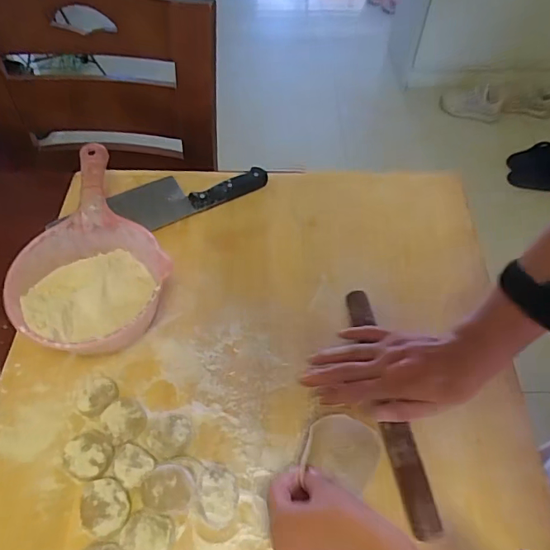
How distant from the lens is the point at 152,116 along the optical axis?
32.26 inches

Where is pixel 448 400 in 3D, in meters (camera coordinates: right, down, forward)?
(0.159, 0.115, 0.424)

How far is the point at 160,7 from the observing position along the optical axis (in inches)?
26.58

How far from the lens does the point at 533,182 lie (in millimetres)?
1853

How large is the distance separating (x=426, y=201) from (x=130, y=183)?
0.41 metres

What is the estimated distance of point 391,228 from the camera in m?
0.62

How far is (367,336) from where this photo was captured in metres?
0.48

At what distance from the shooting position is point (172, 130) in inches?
33.03

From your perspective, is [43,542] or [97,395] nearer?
[43,542]

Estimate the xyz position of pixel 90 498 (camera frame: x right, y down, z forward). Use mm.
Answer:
(-166, 201, 405)

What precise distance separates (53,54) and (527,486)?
0.87 m

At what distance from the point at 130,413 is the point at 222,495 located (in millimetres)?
122

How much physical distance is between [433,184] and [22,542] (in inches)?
24.69

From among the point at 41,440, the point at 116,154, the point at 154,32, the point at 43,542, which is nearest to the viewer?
the point at 43,542

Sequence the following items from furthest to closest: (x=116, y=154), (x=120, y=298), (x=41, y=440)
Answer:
(x=116, y=154)
(x=120, y=298)
(x=41, y=440)

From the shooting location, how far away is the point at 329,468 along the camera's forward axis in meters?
0.43

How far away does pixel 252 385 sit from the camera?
0.48m

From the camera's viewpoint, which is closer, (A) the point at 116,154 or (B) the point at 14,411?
(B) the point at 14,411

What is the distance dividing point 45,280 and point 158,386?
17.2cm

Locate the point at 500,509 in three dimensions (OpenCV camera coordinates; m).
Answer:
(0.205, 0.213, 0.419)

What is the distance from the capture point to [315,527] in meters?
0.33

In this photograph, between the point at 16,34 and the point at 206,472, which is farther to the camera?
the point at 16,34

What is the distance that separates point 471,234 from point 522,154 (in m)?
1.52
